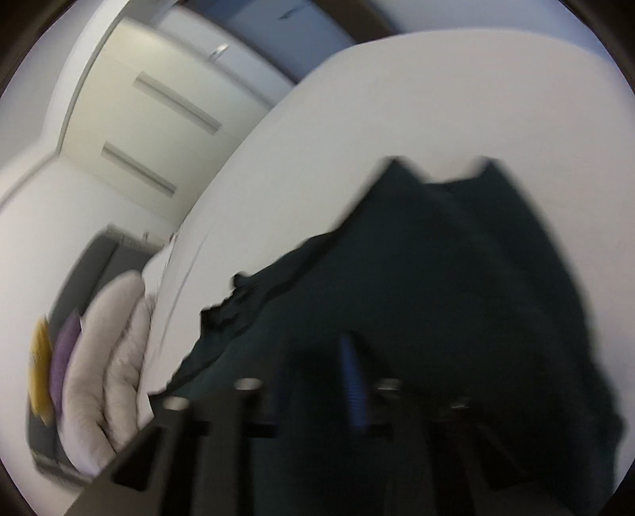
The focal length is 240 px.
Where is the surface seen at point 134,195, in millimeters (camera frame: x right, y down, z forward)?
(-1943, -813, 1972)

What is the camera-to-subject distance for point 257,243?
1.115ft

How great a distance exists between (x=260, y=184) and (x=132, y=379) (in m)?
0.822

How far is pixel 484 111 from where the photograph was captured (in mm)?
138

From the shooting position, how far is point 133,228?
1.934 meters

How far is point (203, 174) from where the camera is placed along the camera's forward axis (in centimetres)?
207.2

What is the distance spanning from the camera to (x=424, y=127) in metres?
0.186

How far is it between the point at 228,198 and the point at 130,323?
26.76 inches

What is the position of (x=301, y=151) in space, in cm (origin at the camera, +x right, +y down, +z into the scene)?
(-2.8, -20.9, 38.8)

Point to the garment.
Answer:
[456,278]

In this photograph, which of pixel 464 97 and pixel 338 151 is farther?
pixel 338 151

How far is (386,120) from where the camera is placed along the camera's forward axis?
0.789 ft

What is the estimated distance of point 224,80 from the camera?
4.858 feet

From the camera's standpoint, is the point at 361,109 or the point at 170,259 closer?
the point at 361,109

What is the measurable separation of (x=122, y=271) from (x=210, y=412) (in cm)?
201.3

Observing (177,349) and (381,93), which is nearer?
(381,93)

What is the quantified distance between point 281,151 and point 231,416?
1.708 feet

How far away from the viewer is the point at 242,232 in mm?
411
